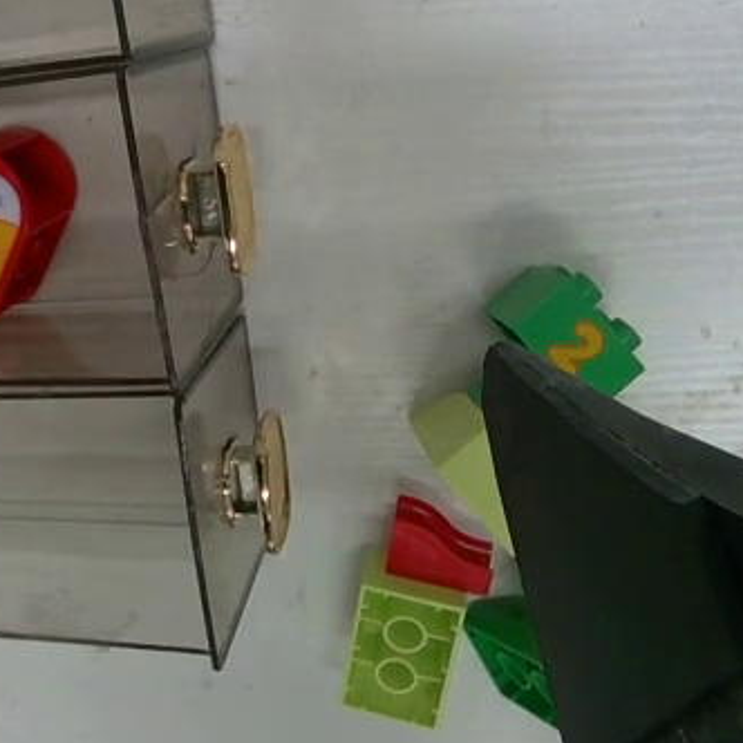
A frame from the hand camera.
1. Looking across the image horizontally, which side of the small dark green lego near (x=500, y=621) are the gripper fingers on?
left
2. Should the robot shift its gripper right or left to make more space between the gripper and the green brick near (x=410, y=621)?
left
